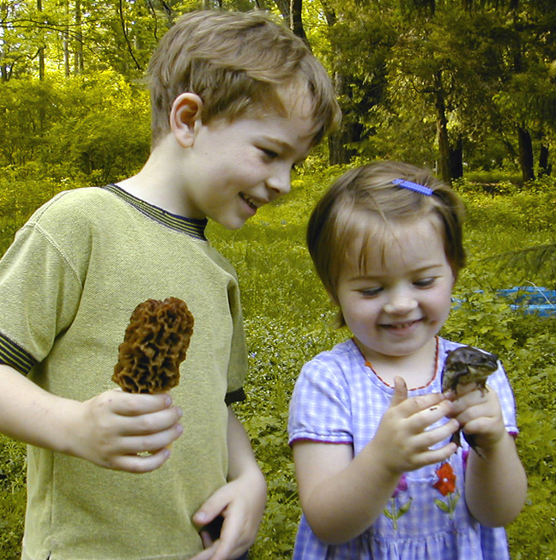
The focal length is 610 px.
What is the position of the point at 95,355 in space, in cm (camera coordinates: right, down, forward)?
(-41, 17, 138)

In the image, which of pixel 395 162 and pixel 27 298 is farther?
pixel 395 162

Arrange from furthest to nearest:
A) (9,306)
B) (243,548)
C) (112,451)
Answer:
(243,548)
(9,306)
(112,451)

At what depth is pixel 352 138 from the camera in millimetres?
19938

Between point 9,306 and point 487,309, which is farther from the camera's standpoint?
point 487,309

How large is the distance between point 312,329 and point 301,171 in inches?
562

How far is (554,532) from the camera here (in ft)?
7.94

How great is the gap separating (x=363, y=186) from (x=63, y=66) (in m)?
36.0

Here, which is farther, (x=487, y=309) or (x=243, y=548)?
(x=487, y=309)

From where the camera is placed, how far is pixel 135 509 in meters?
1.38

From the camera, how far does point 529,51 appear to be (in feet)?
43.7

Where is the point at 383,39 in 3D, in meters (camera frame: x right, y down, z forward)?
(2.90, -6.57, 16.78)

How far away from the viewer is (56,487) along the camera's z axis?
1.36m

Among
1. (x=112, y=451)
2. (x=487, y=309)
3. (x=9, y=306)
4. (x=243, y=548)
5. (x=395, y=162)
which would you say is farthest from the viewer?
(x=487, y=309)

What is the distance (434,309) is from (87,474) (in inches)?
37.0

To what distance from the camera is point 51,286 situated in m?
1.31

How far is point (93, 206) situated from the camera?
141cm

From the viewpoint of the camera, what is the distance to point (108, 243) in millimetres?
1402

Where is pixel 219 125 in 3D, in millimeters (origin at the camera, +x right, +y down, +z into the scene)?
(-154, -404, 1606)

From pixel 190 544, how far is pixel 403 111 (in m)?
17.8

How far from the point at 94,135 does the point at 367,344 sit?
1285 cm

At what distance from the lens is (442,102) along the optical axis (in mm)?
16109

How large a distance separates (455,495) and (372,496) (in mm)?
323
